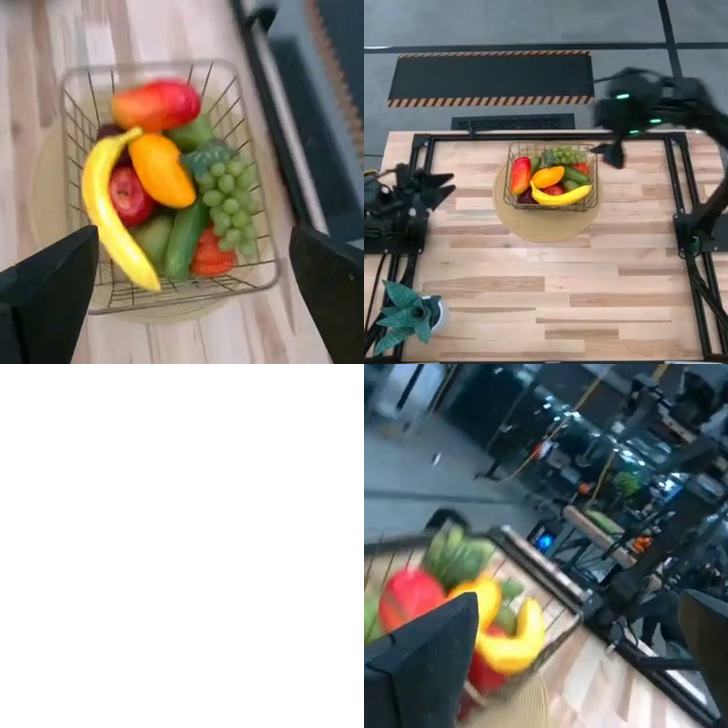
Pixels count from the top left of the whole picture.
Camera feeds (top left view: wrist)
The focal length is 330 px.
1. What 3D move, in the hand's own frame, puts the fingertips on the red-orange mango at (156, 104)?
Left 2.0 cm, up 0.6 cm and forward 30.1 cm
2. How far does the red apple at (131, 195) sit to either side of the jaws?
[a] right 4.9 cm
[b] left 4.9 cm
b
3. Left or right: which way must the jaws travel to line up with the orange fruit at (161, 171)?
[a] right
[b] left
b
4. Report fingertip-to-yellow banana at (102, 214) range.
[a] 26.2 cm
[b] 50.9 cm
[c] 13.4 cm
a
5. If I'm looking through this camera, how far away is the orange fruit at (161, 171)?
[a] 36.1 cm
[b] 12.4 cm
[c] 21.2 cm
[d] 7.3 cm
a
